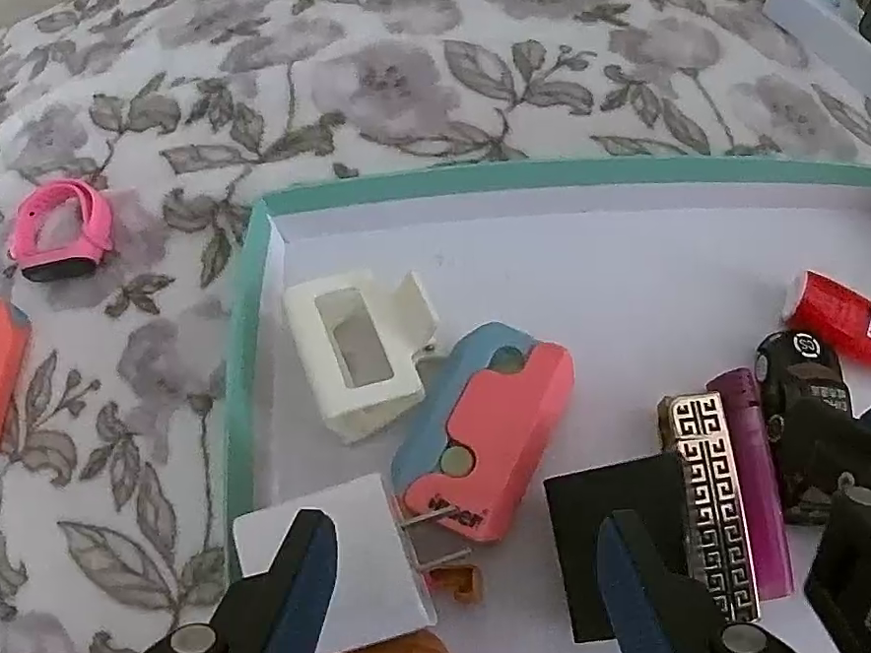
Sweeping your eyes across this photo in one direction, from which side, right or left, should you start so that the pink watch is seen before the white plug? Left.
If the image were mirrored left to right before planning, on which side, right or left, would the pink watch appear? Right.
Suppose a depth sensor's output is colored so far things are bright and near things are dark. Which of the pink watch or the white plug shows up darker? The white plug.
